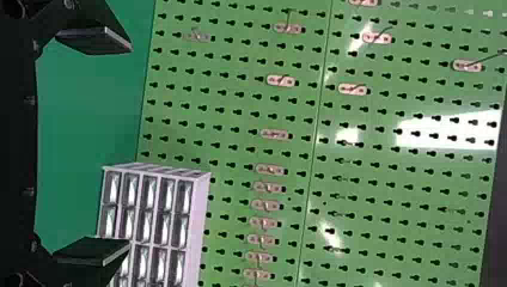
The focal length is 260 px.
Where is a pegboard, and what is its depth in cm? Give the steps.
Pixel: (449, 128)
Edge pixels: (139, 143), (495, 143)
Size in the image = 495 - 139 = 356 px
Actual size ~ 103.6 cm
Distance = focal length * actual size / size in the image = 260 * 103.6 / 356 = 75.7 cm
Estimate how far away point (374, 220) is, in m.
0.718
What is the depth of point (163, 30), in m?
0.739
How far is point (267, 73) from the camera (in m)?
0.727
